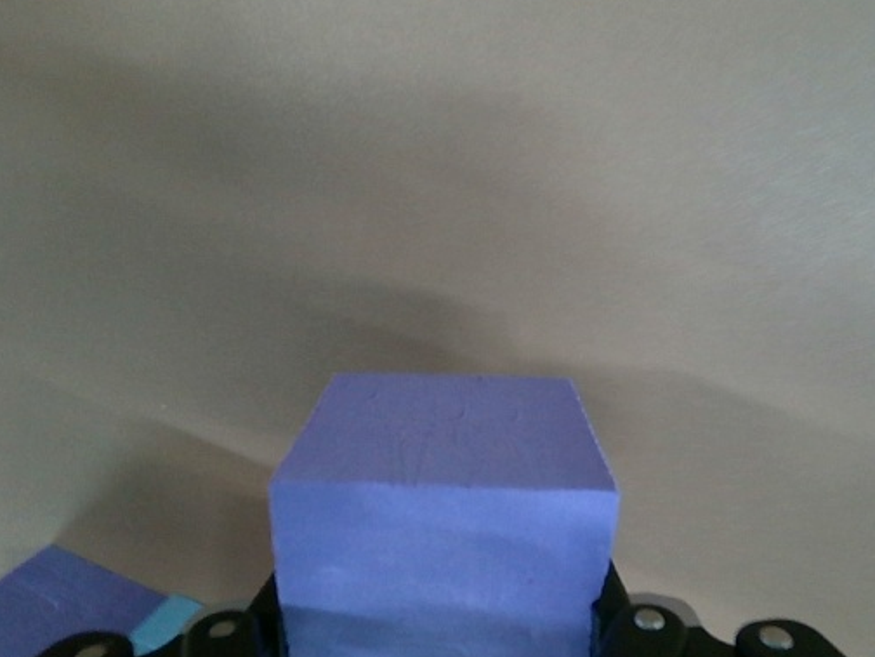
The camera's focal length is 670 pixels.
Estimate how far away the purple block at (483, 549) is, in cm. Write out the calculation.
True size ≈ 5.7 cm
Endpoints: (275, 549), (610, 549)
Size in the image = 610 - 275 = 335 px
Depth = focal length × true size / size in the image = 670 × 5.7 / 335 = 11.4 cm
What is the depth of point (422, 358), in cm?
24.6
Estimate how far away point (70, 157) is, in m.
0.251
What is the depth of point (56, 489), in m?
0.285
